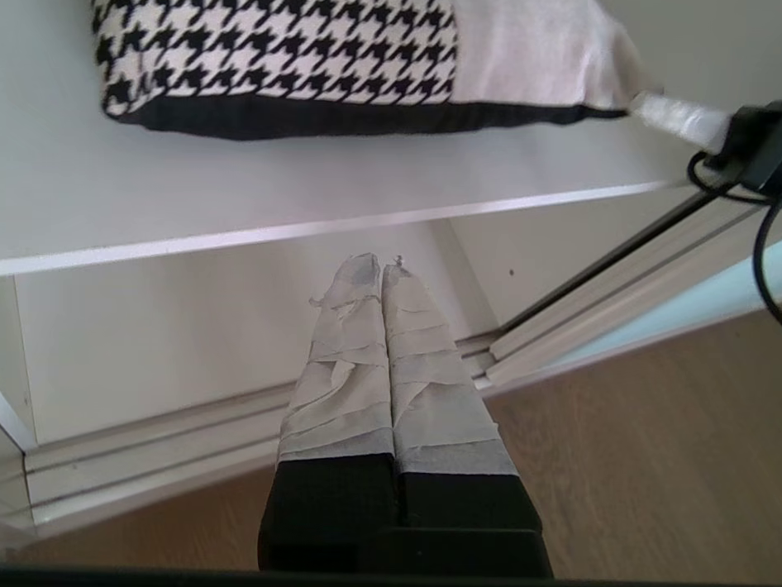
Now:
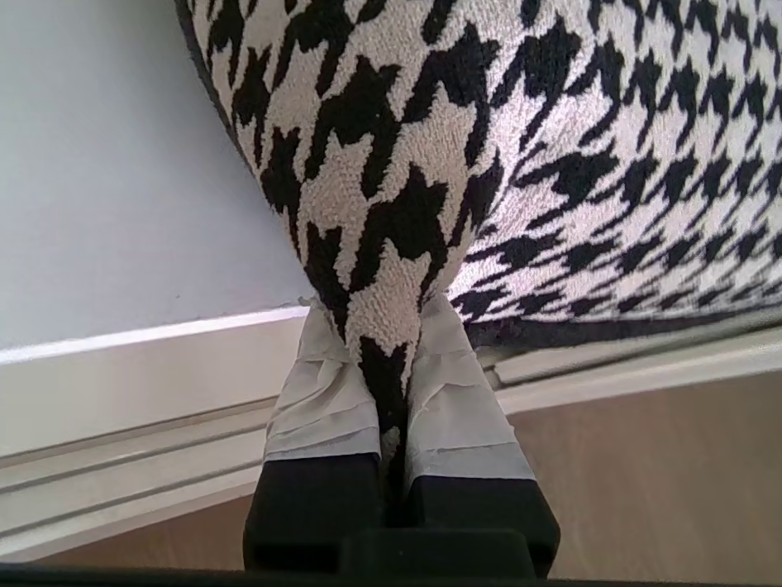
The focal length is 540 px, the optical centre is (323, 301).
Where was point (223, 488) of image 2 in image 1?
[268, 452]
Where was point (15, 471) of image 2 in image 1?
[108, 440]
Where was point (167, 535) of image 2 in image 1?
[226, 497]
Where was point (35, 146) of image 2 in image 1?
[143, 160]
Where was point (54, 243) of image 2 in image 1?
[158, 205]
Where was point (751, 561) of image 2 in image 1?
[771, 519]
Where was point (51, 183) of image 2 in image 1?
[153, 177]
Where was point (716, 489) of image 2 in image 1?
[724, 452]
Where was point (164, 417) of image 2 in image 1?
[216, 397]
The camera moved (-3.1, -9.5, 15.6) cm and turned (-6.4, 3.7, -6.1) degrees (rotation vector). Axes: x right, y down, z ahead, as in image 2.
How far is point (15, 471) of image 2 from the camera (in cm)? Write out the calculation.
Match in image 1: (108, 440)
Lens distortion: small
Without the rotation = (108, 440) rotated by (6.4, -3.7, 6.1) degrees = (61, 355)
Shift in y = 355 - 471 = -116 px
Pixels from centre = 355 - 301 = 54 px
Depth = (focal length × move down - pixels from centre × move ahead) / shift = (540 × (-9.5) - 54 × 15.6) / (-116) = (-5130 - 842.4) / (-116) = -5972.4 / (-116) = 51.5 cm
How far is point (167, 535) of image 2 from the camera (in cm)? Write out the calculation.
Match in image 1: (226, 497)
Lens distortion: small
Without the rotation = (226, 497) rotated by (6.4, -3.7, 6.1) degrees = (176, 421)
Shift in y = 421 - 535 = -114 px
Pixels from centre = 421 - 301 = 120 px
Depth = (focal length × move down - pixels from centre × move ahead) / shift = (540 × (-9.5) - 120 × 15.6) / (-114) = (-5130 - 1872) / (-114) = -7002 / (-114) = 61.4 cm
